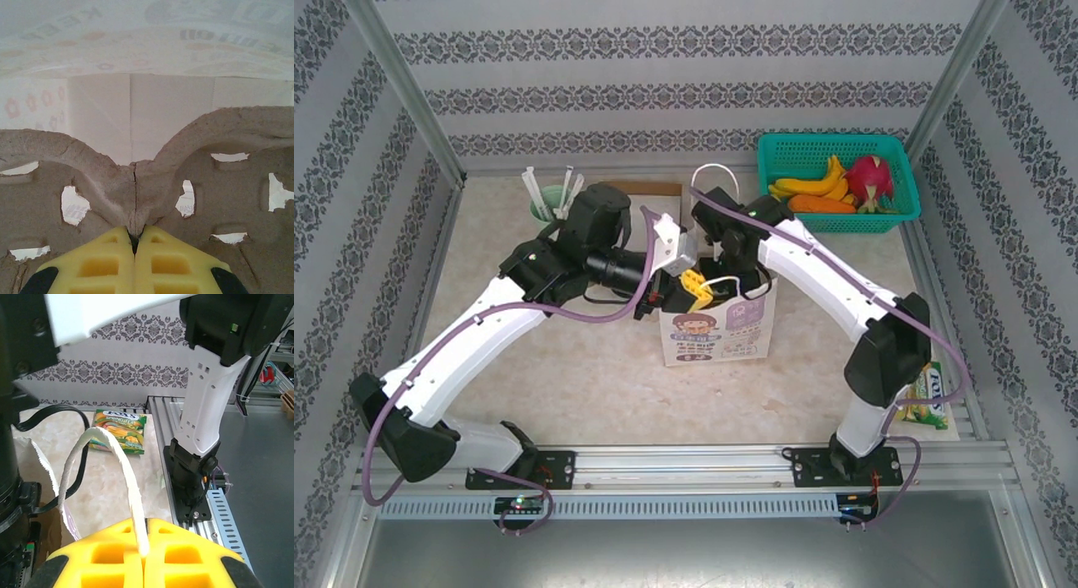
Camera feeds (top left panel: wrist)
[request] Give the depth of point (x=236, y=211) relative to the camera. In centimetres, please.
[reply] 12.0cm
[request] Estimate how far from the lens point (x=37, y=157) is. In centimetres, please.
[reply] 8.7cm
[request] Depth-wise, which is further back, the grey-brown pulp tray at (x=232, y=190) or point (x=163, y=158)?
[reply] The grey-brown pulp tray at (x=232, y=190)
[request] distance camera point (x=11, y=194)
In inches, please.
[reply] 4.3in
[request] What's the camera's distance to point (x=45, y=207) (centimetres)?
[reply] 11.1cm
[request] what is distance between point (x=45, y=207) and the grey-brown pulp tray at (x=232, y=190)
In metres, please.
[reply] 0.089m
